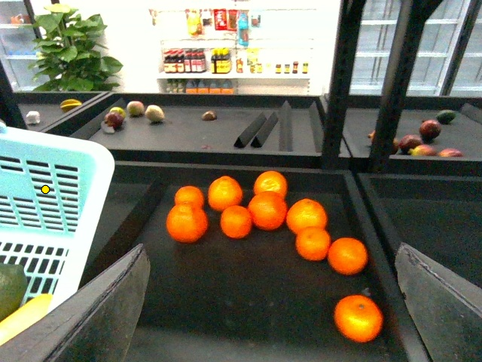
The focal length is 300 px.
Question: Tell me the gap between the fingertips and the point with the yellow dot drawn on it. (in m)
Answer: 0.400

